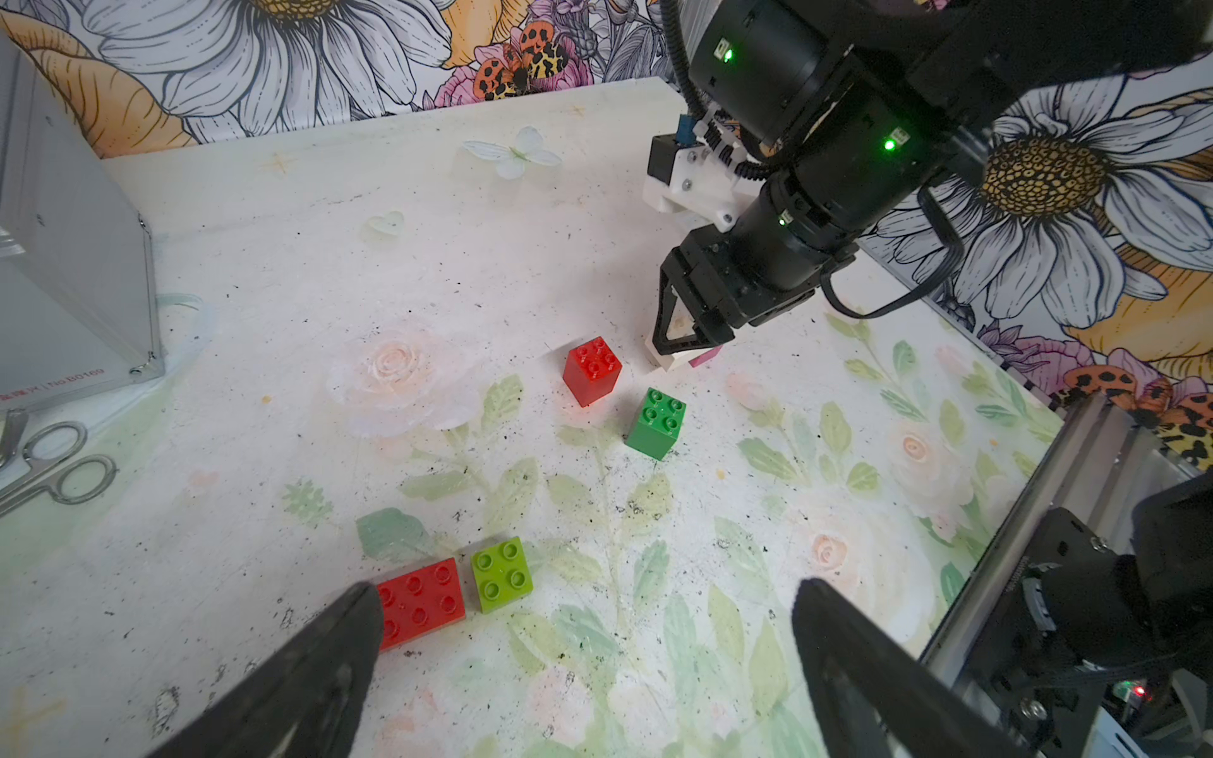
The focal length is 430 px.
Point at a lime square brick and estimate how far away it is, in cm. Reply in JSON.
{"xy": [499, 564], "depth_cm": 25.6}
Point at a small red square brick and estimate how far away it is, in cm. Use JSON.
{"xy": [591, 367], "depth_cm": 32.4}
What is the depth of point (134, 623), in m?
0.225
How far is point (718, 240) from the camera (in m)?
0.279
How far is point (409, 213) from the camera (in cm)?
43.2
